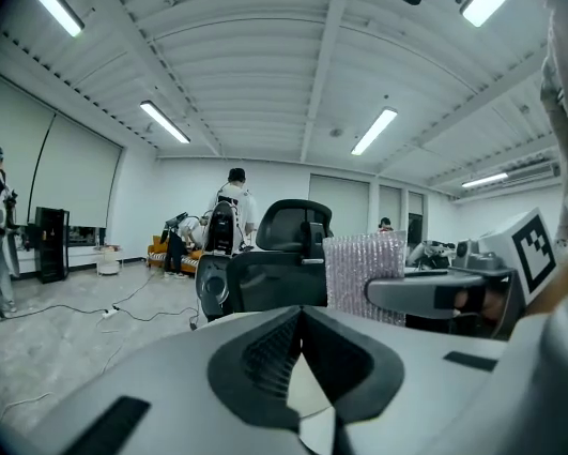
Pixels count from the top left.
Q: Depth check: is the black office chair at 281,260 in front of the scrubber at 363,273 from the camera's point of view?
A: no
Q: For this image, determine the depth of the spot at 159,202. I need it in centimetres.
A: 357.8 centimetres
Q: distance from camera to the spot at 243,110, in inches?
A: 88.3 inches
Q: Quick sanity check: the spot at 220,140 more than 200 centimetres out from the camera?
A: yes
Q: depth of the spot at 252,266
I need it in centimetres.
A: 48.4 centimetres
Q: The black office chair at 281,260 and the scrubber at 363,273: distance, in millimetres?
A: 379 millimetres
